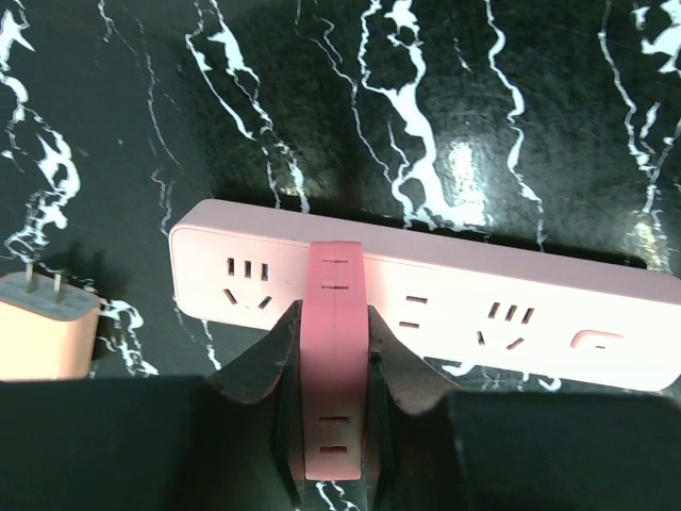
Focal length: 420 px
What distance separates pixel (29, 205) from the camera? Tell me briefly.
Roughly 0.184 metres.
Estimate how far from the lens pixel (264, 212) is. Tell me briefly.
Its depth is about 0.160 metres.
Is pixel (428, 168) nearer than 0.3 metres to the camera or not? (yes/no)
yes
